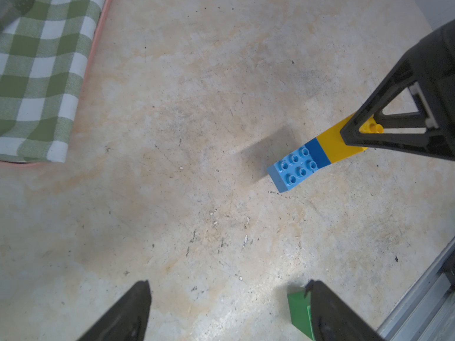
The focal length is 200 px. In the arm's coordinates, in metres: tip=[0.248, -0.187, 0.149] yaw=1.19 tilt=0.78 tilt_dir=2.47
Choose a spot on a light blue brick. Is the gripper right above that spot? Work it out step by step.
Light blue brick: at (288, 172)
Going straight down, the gripper lands at: (189, 254)
Offset right in the image ≈ 0.095 m
Offset up in the image ≈ 0.079 m
Image right, in the arm's axes = (cos(yaw), sin(yaw)) = (cos(1.19), sin(1.19)) = (0.372, 0.928)
Image up, in the arm's axes = (-sin(yaw), cos(yaw)) = (-0.928, 0.372)
Move = offset right · image right + offset up · image up = 0.095 · (0.372, 0.928) + 0.079 · (-0.928, 0.372) = (-0.038, 0.118) m
New position = tip + move = (0.248, -0.187) + (-0.038, 0.118) = (0.210, -0.069) m
Length of the move = √((-0.038)² + 0.118²) = 0.124 m
Lined up (within 0.02 m)? 0.124 ≥ 0.02, so no
